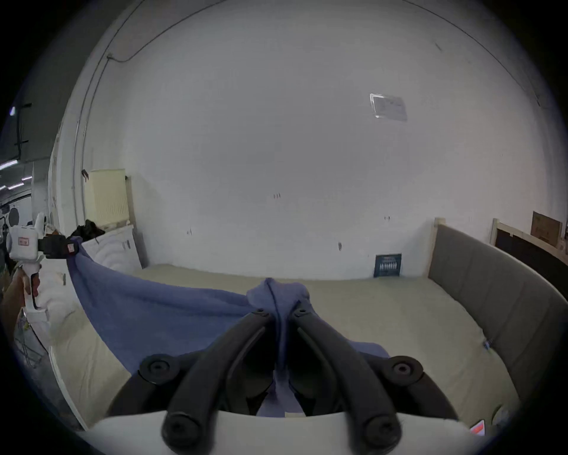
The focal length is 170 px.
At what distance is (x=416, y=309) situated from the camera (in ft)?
1.693

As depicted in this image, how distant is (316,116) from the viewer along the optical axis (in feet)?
2.477

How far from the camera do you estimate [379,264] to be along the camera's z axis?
87.8 centimetres

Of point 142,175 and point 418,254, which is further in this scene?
point 142,175

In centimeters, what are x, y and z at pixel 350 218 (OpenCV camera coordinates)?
(35.5, -5.2, 85.7)

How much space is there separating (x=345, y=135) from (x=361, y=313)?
85.1 centimetres

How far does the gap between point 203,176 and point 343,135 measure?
0.846m

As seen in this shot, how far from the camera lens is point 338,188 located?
0.832 metres

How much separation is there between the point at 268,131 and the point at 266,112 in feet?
0.394

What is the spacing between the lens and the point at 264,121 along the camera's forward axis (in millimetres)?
802

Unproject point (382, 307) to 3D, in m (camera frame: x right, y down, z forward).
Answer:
(0.432, 0.346, 0.602)

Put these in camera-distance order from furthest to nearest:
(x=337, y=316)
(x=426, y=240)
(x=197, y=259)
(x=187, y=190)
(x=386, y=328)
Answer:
(x=197, y=259), (x=187, y=190), (x=426, y=240), (x=337, y=316), (x=386, y=328)

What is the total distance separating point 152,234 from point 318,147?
1410 mm

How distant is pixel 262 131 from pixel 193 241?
0.836 m

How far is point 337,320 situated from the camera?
57.7 cm

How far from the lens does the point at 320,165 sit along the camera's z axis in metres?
0.818

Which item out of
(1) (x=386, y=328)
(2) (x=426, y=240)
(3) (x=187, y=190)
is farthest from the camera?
(3) (x=187, y=190)

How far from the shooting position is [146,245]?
117.9cm

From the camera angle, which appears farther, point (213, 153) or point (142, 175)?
point (142, 175)

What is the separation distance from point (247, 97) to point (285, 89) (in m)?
0.228

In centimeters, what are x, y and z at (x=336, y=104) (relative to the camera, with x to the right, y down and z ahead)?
(28.3, -66.3, 71.7)

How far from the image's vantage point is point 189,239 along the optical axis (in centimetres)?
106.0

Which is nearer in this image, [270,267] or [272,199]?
[272,199]
